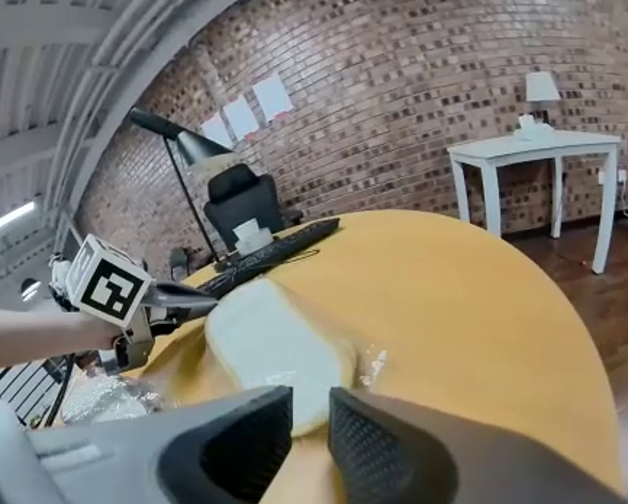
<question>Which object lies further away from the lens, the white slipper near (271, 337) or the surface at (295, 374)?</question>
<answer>white slipper near (271, 337)</answer>
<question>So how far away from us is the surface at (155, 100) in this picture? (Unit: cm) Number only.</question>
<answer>162.5</answer>
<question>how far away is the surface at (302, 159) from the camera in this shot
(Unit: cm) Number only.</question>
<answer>156.9</answer>
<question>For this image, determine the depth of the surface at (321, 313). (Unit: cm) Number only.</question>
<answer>24.1</answer>
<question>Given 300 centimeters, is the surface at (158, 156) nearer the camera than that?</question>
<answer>Yes</answer>
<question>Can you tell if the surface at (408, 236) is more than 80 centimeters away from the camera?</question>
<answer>No</answer>
